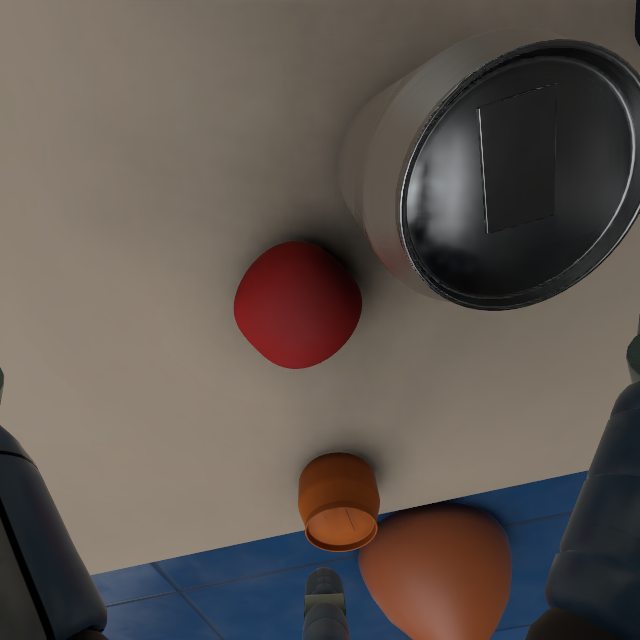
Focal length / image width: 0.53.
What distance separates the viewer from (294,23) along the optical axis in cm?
12.7

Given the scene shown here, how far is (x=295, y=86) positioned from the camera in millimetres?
135

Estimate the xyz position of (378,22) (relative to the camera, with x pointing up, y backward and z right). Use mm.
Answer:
(109, -127, 21)

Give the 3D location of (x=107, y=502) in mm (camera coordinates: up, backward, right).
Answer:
(-127, -243, -148)

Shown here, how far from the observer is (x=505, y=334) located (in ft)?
0.623

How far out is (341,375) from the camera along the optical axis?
0.654 ft

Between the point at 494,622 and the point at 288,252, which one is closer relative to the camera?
the point at 288,252

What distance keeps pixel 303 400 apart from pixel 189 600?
263 mm

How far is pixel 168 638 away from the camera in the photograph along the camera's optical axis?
353 millimetres

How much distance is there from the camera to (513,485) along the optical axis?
0.813 feet

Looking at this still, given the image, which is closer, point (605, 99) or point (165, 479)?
point (605, 99)

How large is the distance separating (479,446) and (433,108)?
22.2 centimetres

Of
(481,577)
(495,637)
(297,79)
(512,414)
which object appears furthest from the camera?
(495,637)

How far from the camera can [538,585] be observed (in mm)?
327

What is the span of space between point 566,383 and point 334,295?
163mm

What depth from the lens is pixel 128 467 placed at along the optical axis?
0.748ft

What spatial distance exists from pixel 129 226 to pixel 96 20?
0.240 feet

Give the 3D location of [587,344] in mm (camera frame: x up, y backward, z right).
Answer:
(-14, -195, 149)

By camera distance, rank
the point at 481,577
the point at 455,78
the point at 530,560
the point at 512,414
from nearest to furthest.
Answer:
the point at 455,78 → the point at 512,414 → the point at 481,577 → the point at 530,560

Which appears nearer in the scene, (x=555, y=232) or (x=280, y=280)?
(x=555, y=232)

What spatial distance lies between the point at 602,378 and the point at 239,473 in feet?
0.764

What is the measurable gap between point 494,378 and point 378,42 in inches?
6.91

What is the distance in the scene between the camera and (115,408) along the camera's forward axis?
0.674 feet
